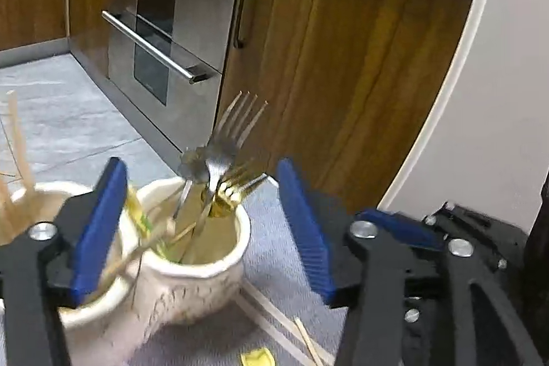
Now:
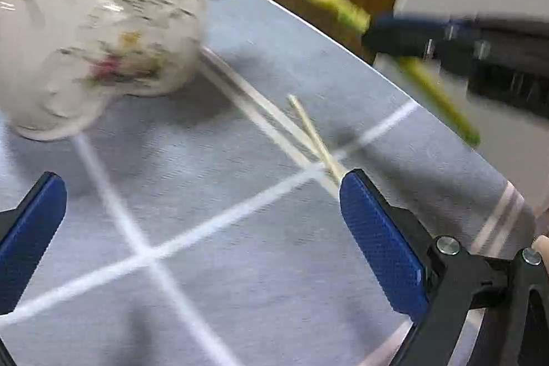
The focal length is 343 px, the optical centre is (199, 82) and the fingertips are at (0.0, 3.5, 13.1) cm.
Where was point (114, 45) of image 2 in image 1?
[168, 319]
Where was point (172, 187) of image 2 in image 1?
out of view
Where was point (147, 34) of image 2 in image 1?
[197, 306]
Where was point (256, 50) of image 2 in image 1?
[274, 262]
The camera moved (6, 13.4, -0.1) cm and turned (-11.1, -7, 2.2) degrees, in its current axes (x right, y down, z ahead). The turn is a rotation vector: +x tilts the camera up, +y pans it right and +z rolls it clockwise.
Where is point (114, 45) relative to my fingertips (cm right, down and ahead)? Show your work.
Same point in image 1: (168, 319)
Lens distortion: too large to triangulate
Depth ≈ 20.2 cm
Right of the camera = (x - centre x) × depth / focal length = (114 - 199) × 20.2 / 343 = -5.0 cm
Down from the camera = (y - centre y) × depth / focal length = (45 - 82) × 20.2 / 343 = -2.2 cm
Offset = (right, down, depth) - fingertips = (-5.0, -2.2, 20.2) - (0.0, 3.5, 13.1) = (-5.0, -5.7, 7.1) cm
Would closing now pinch that exact spot? no
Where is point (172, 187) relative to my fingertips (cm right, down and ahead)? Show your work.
Same point in image 1: out of view, so can't triangulate
Depth ≈ 19.4 cm
Right of the camera ≈ -1.6 cm
Down from the camera ≈ 6.1 cm
Offset = (right, down, depth) - fingertips = (-1.6, 6.1, 19.4) - (0.0, 3.5, 13.1) = (-1.6, 2.6, 6.3) cm
Would closing now pinch that exact spot? no
